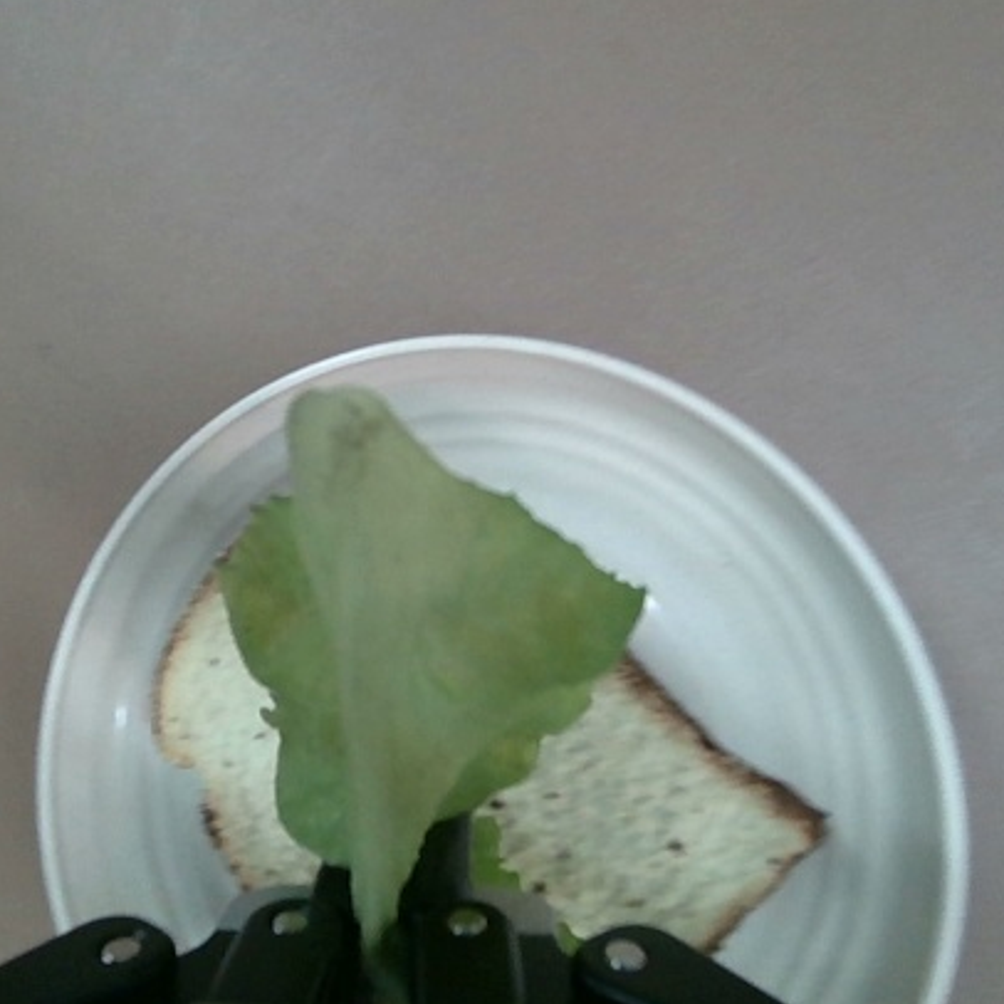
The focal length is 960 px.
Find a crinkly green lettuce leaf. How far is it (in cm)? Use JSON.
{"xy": [426, 631], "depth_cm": 12.9}
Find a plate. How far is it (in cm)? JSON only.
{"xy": [777, 631], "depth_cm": 19.8}
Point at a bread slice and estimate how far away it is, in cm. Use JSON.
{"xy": [634, 824], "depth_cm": 19.8}
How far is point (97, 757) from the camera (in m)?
0.229
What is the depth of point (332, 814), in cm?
13.6
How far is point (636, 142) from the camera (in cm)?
22.2
